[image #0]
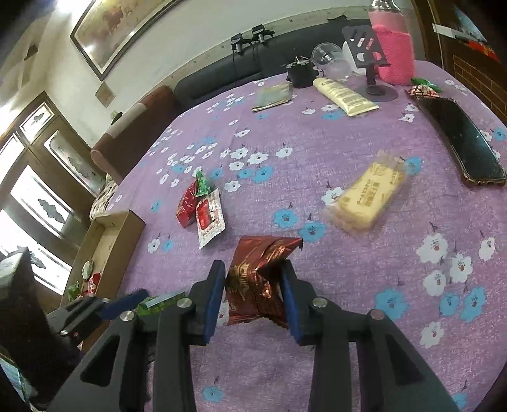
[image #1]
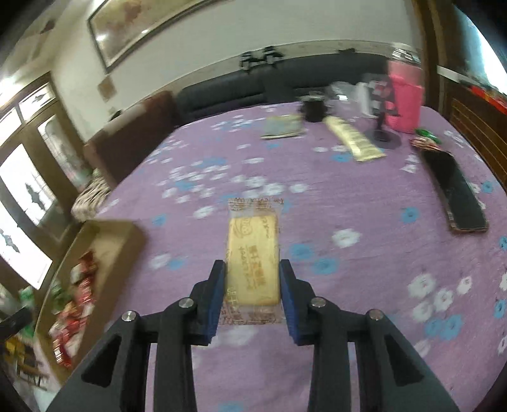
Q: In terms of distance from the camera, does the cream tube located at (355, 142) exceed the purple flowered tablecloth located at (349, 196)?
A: yes
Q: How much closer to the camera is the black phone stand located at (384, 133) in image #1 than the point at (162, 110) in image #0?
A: 111.3cm
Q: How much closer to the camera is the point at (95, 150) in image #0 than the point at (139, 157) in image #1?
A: 32.8cm
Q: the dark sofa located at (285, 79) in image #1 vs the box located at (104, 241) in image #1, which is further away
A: the dark sofa
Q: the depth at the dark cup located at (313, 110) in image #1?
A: 36.4cm
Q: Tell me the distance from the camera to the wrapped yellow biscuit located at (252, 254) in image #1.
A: 12.2cm
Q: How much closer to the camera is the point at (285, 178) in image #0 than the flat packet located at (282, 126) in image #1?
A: 18.8cm
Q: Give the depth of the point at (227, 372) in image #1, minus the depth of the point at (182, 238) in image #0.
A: -9.4cm
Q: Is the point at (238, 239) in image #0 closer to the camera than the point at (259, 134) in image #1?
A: yes
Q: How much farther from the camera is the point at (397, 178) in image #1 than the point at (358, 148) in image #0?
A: 2.9cm
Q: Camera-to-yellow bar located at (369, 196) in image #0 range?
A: 13.4cm
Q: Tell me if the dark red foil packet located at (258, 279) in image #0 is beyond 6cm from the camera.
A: yes
